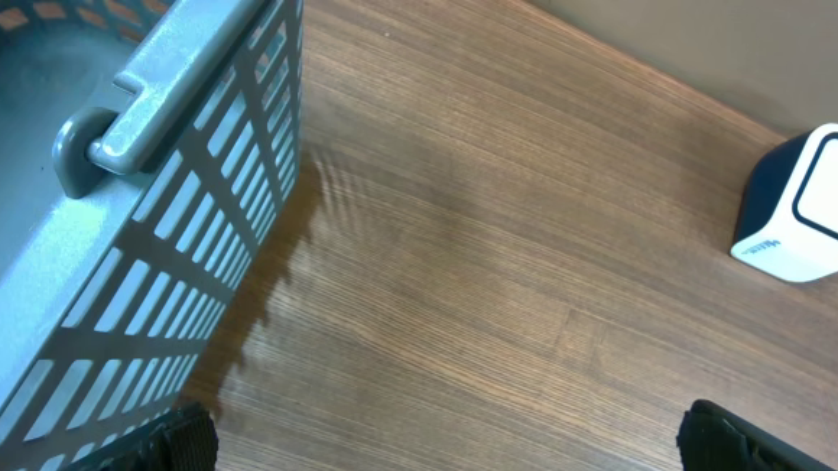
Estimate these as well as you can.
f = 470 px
### Should the TCP slide left or right to align with the grey slatted plastic basket at (97,325)?
Left.

